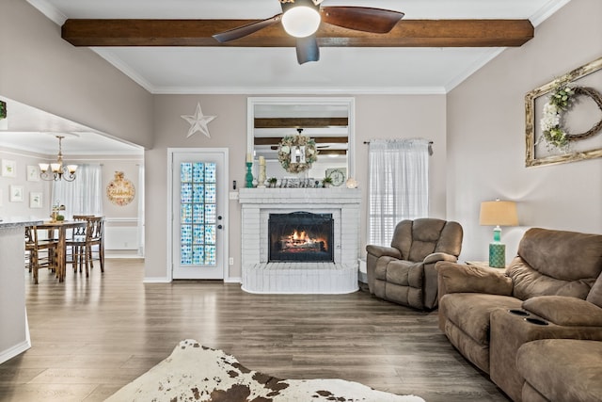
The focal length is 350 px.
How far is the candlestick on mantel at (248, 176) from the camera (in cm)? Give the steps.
Endpoints: (249, 161), (249, 188)
Actual span ~ 39.6 cm
Apparent span = 188 - 161 = 27 px
Depth = focal length * actual span / apparent span = 350 * 39.6 / 27 = 513.3 cm
